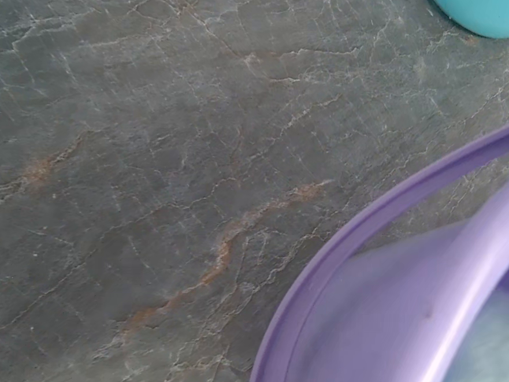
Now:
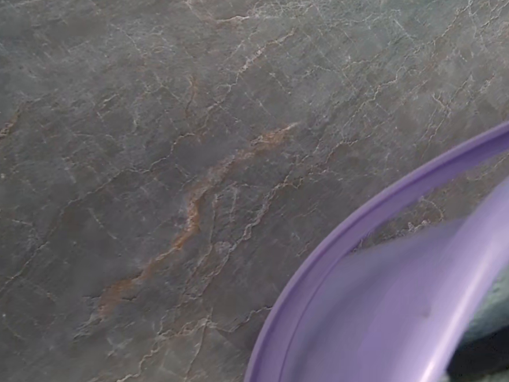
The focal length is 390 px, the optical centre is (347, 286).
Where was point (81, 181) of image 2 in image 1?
[125, 210]
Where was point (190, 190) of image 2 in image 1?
[224, 230]
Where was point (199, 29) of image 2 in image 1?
[253, 85]
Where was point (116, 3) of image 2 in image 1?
[183, 54]
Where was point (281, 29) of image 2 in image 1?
[326, 94]
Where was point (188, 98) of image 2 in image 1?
[234, 146]
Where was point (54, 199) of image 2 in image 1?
[97, 223]
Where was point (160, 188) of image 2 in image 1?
[196, 225]
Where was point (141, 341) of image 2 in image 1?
[156, 369]
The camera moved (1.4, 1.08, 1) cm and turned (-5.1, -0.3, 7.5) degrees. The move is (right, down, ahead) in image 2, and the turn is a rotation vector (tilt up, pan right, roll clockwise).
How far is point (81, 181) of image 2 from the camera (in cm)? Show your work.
Same point in image 1: (125, 210)
Lens distortion: small, but non-square pixels can throw off triangulation
Depth ≈ 23.4 cm
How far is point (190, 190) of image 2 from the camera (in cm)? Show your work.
Same point in image 1: (224, 230)
Lens distortion: small, but non-square pixels can throw off triangulation
Depth ≈ 25.6 cm
